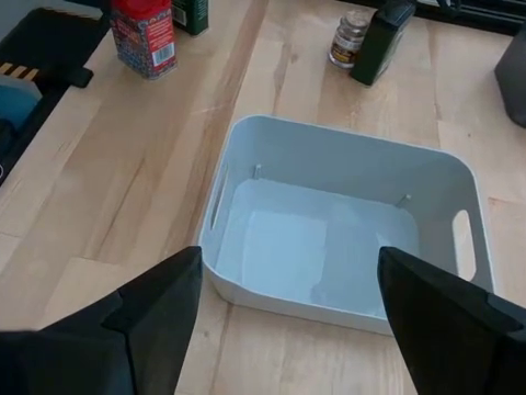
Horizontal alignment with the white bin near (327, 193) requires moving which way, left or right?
right
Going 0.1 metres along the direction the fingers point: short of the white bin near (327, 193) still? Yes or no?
Yes
